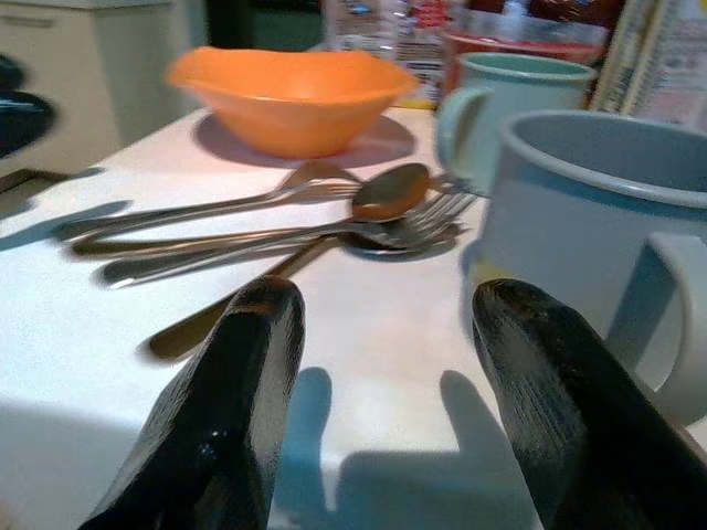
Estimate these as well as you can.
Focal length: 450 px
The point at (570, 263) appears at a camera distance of 0.127m.
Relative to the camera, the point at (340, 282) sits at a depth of 0.202m.
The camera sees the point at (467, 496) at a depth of 0.127m.
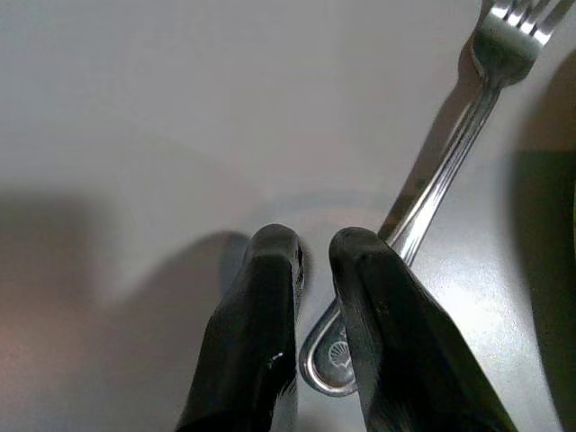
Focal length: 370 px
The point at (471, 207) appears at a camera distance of 0.122m.
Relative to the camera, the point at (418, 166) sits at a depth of 0.121m.
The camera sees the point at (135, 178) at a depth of 0.113m.
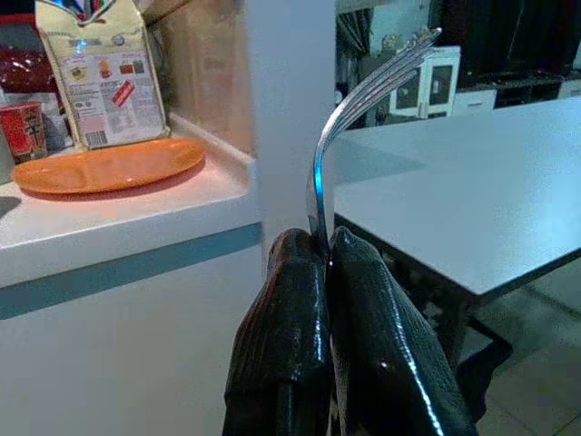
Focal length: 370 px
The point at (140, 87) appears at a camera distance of 0.589m.
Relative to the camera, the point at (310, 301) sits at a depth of 0.065m.
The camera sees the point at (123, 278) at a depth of 0.356m.
